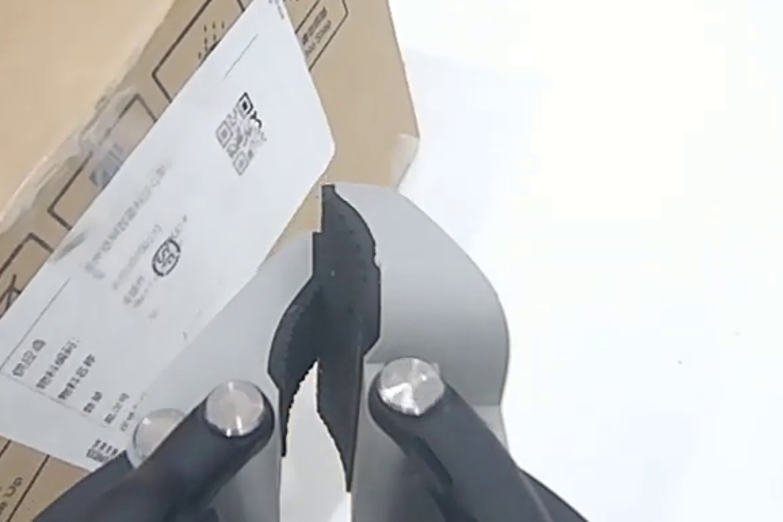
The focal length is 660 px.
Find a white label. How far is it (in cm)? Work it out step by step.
Pixel: (210, 189)
Endpoints: (15, 440), (308, 70)
Size in pixels = sqrt((308 - 15)^2 + (440 - 70)^2) = 472 px
True size: about 12.8 cm
Distance = focal length * true size / size in pixels = 660 * 12.8 / 472 = 17.9 cm
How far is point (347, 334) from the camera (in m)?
0.11
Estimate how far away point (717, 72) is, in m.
0.28
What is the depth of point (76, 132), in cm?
13.7
